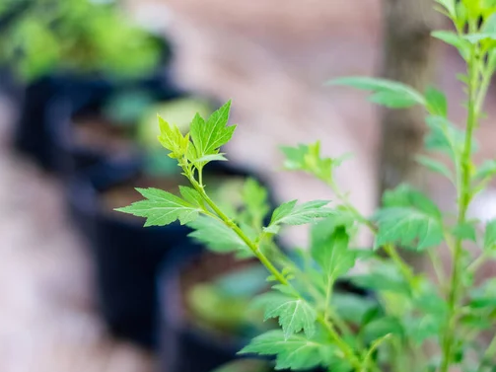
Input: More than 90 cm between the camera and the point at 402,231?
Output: No
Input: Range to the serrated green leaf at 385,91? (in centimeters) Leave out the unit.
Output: 65.6
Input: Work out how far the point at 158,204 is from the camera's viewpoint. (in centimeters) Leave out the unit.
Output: 57.0
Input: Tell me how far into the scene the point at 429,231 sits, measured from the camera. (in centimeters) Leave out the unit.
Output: 63.8
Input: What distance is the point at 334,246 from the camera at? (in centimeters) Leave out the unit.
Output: 63.5
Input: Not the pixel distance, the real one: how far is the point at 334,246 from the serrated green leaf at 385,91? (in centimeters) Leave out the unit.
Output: 11.0
